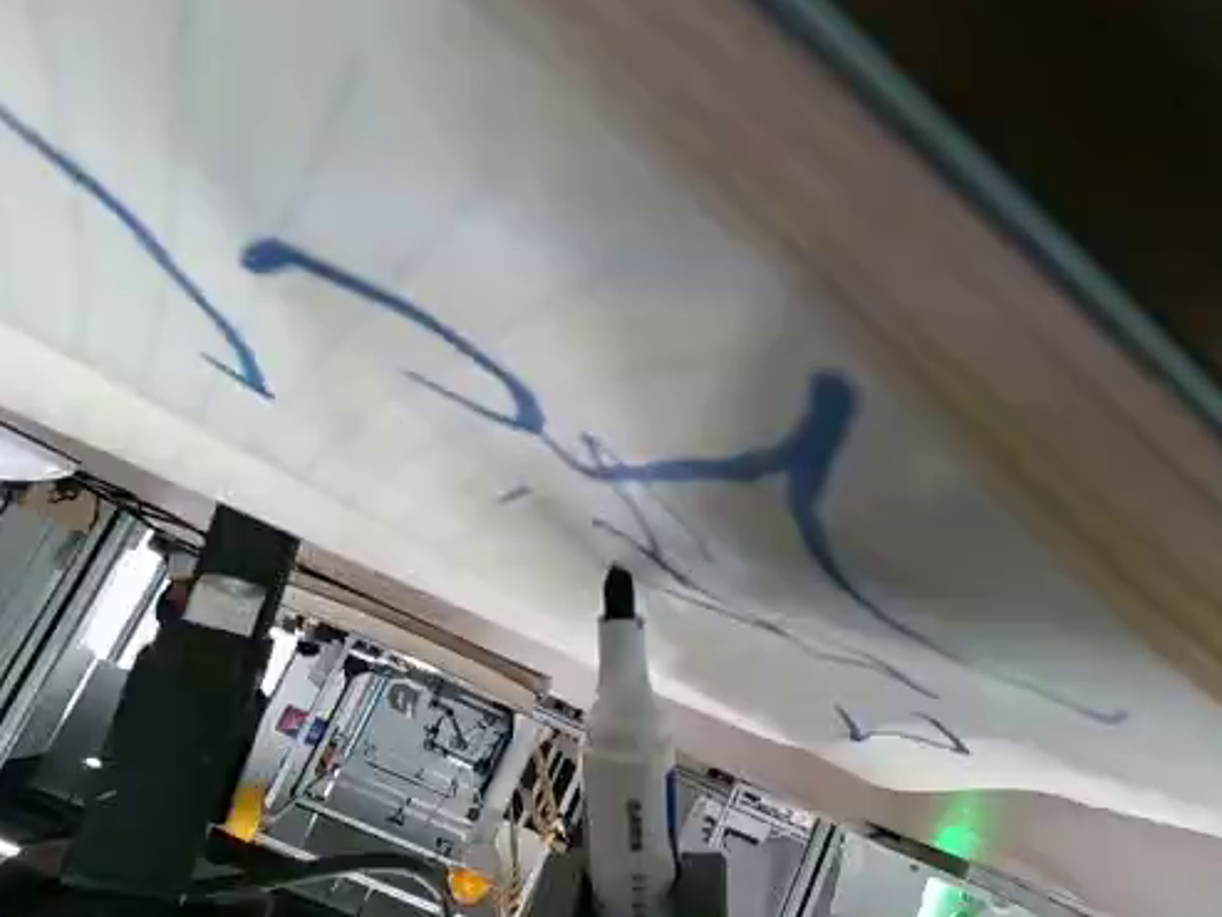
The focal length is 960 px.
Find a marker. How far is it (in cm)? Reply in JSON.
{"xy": [628, 759], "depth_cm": 13.4}
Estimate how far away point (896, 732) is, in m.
0.159
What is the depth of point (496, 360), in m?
0.077
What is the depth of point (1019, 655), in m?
0.096
